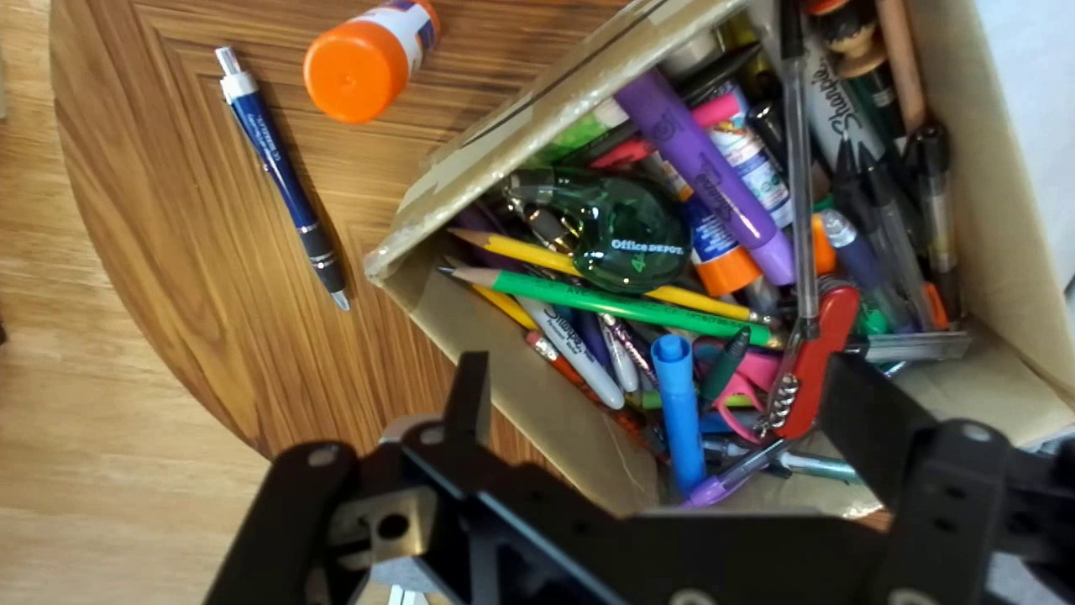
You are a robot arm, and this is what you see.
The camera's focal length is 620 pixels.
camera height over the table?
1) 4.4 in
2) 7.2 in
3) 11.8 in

3)

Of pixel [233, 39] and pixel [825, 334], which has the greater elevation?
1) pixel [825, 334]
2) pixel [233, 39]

1)

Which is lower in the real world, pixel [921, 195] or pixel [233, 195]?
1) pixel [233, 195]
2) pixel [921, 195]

1)

